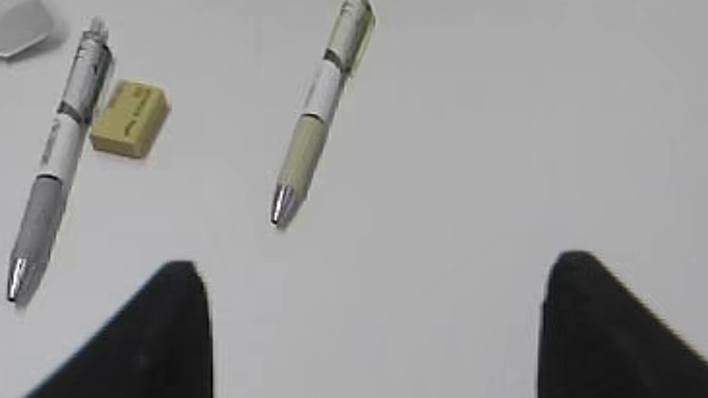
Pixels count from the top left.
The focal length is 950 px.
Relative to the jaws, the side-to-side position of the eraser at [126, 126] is 4.1 in to the left.
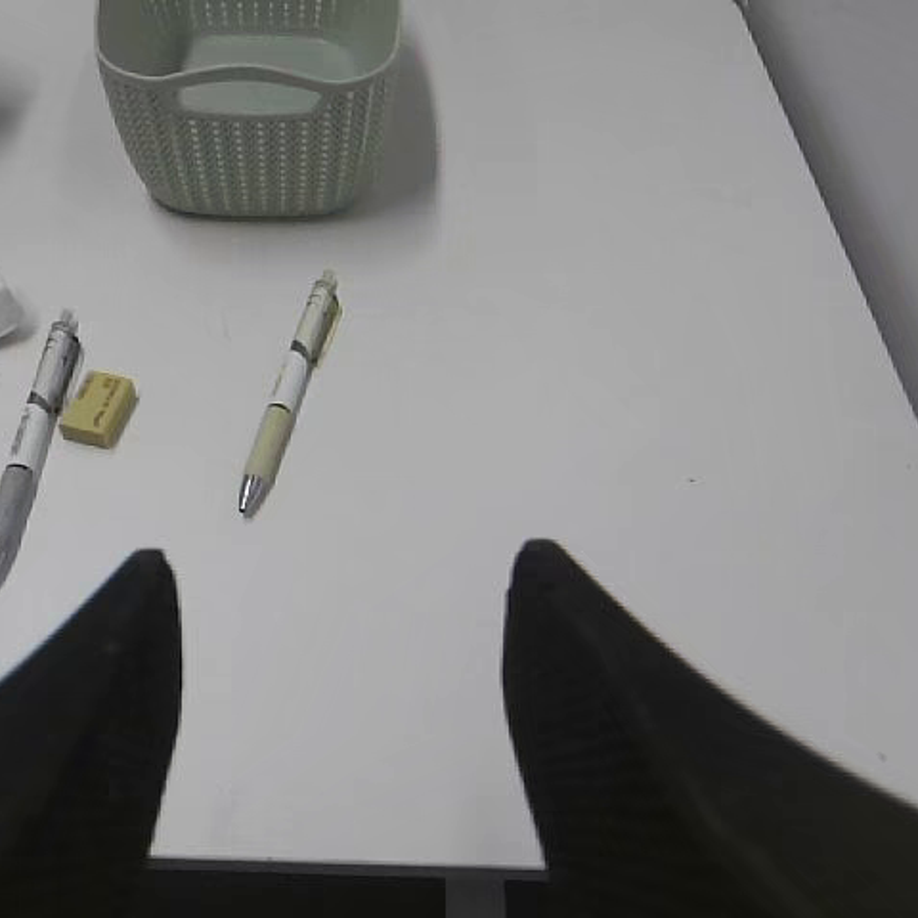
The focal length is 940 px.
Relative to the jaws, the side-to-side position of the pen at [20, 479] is 5.1 in to the left.
